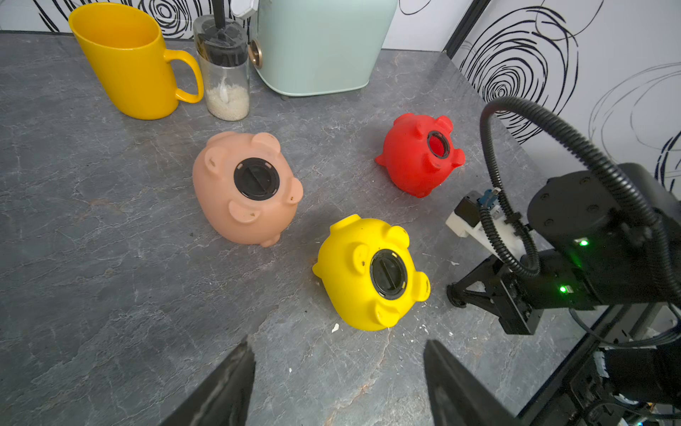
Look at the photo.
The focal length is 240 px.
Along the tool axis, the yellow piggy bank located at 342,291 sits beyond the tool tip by 11 cm.
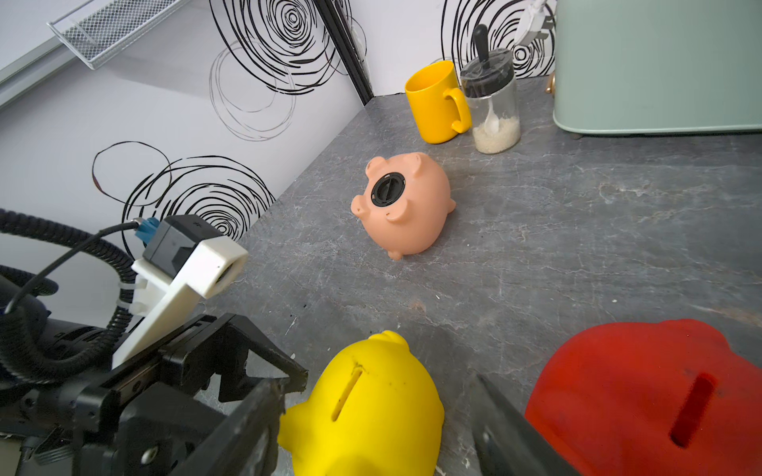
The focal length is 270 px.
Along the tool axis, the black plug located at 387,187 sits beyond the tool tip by 24 cm.
